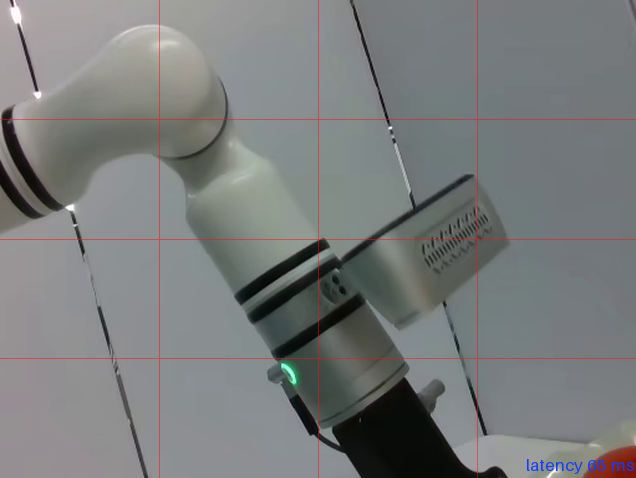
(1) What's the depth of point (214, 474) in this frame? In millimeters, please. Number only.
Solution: 844
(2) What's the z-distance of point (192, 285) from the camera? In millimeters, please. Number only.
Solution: 868
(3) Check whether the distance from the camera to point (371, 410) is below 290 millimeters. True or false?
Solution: false
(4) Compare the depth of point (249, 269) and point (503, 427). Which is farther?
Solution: point (503, 427)
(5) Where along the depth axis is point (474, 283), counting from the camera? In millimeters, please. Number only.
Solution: 893
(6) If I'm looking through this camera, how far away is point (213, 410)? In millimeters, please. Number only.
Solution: 854
